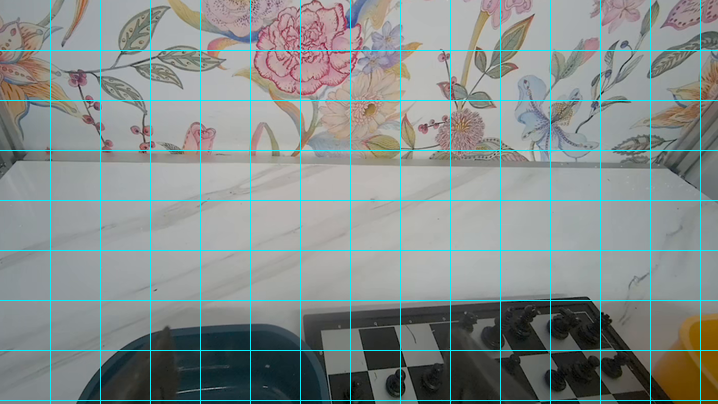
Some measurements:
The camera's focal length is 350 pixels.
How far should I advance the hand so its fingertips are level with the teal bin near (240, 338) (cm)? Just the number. 12.2
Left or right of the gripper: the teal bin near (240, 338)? left
